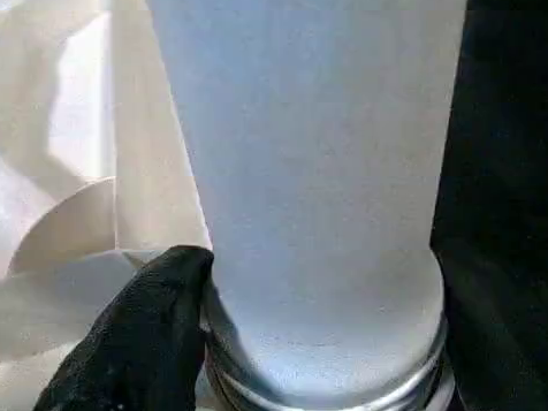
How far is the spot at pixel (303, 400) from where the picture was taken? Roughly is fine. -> 8 cm.
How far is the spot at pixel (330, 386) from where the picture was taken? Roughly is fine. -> 8 cm.
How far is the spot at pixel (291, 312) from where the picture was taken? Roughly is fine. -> 7 cm.
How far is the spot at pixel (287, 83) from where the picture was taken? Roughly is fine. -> 5 cm.
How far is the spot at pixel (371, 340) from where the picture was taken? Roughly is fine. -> 7 cm.
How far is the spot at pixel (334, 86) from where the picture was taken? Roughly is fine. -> 5 cm.
